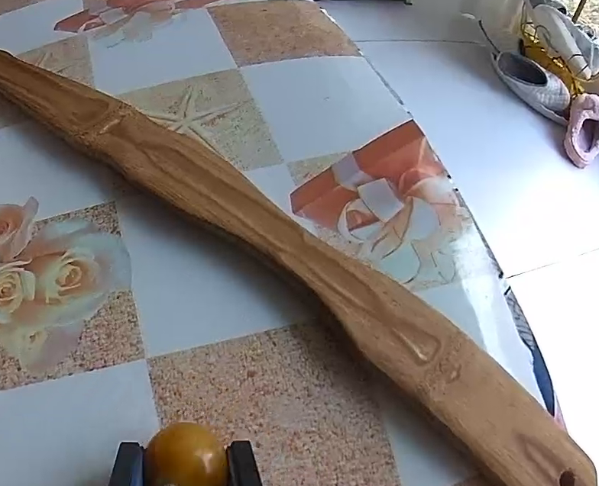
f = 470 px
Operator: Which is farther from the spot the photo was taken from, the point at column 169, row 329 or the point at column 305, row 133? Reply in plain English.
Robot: The point at column 305, row 133 is deeper.
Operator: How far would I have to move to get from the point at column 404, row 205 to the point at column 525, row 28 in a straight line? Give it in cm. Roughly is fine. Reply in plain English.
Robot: Close to 140cm.
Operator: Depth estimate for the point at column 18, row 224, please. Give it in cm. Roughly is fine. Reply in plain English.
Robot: Approximately 15cm.
